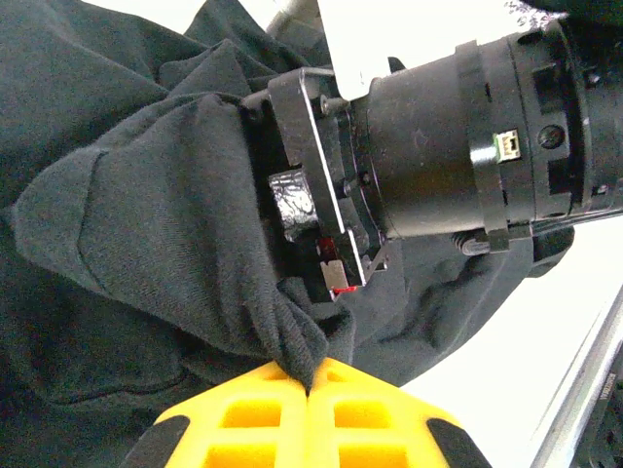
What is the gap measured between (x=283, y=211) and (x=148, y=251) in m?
0.04

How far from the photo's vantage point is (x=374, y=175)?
11.3 cm

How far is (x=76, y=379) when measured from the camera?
4.96 inches

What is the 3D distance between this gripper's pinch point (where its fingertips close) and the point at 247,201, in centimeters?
4.6

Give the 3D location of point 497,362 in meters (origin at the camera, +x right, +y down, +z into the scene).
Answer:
(0.155, 0.100, 0.305)

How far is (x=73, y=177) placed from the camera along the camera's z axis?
0.10 meters

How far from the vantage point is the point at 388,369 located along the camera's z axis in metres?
0.24

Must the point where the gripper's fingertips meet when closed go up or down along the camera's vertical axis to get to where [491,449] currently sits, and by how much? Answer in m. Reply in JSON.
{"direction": "down", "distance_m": 0.114}

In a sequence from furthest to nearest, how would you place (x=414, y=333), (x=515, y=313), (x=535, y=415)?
(x=515, y=313) → (x=535, y=415) → (x=414, y=333)

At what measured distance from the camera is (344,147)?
112 mm

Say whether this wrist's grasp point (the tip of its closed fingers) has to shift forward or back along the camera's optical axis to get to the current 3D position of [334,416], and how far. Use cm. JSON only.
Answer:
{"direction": "back", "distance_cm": 2.7}

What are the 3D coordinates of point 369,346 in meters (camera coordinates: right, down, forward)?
(0.040, 0.068, 0.239)

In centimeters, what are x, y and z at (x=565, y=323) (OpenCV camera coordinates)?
(25.8, 8.5, 37.6)

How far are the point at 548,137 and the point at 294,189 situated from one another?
0.07 metres

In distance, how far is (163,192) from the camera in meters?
0.10

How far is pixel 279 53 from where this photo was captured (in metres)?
0.30

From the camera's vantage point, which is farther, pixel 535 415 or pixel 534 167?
pixel 535 415

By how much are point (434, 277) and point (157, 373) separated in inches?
8.79

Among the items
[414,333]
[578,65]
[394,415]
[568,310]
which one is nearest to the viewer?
[394,415]

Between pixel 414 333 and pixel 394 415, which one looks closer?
pixel 394 415

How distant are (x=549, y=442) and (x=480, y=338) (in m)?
0.10

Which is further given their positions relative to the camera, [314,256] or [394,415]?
[314,256]

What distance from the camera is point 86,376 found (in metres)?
0.13

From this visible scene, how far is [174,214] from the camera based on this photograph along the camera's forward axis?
97mm

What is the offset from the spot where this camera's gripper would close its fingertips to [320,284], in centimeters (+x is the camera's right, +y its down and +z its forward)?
(0.4, -2.1, 1.6)

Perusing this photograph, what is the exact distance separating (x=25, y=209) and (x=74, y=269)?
0.072 feet

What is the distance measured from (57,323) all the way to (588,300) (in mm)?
491
